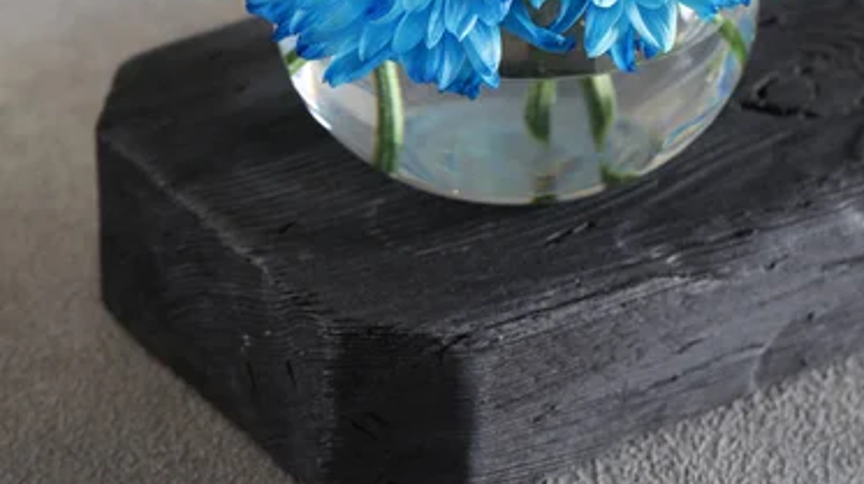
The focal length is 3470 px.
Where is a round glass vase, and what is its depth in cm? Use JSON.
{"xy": [536, 119], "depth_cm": 74.8}
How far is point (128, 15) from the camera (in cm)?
98.6
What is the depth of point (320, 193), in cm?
77.9
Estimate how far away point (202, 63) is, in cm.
82.6
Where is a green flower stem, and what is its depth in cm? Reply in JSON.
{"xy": [387, 119], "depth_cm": 75.7}
